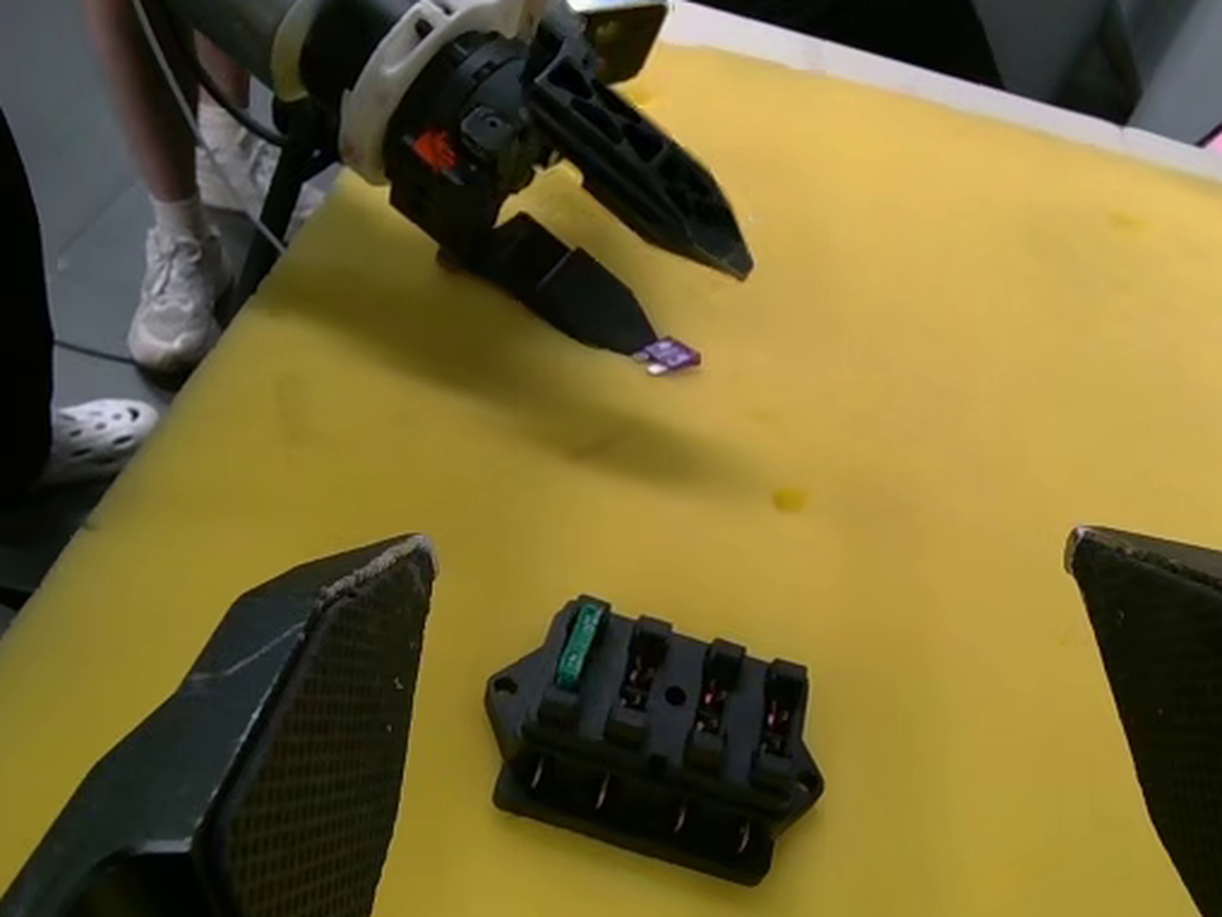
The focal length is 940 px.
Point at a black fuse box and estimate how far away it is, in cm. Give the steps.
Pixel: (649, 738)
Opposite edges: (487, 685), (822, 790)
Span in pixels = √((822 − 487)² + (790 − 685)²) = 351 px
Physical span ≈ 8.3 cm
Depth = focal length × physical span / span in pixels = 940 × 8.3 / 351 = 22.2 cm
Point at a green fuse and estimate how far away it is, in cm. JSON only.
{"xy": [589, 618], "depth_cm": 21.0}
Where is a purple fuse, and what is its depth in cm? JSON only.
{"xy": [663, 358], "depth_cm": 32.7}
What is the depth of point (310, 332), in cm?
30.1
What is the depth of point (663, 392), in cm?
31.6
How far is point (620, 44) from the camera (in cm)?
31.9
